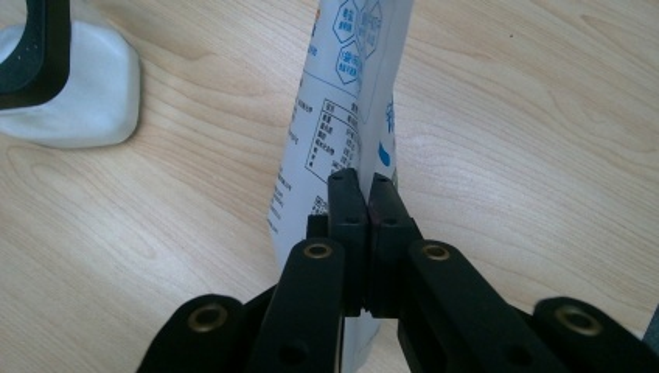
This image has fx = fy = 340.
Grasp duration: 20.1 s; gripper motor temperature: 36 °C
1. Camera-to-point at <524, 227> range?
20.9 centimetres
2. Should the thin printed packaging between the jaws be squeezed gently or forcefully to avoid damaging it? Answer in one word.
Gently
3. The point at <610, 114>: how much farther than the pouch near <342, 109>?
9.5 centimetres
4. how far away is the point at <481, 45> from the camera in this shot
22.7 centimetres
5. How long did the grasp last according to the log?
20.1 s
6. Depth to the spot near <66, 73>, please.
15.5 centimetres
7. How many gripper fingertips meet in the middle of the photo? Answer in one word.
Two
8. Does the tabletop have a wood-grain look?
Yes, it does.
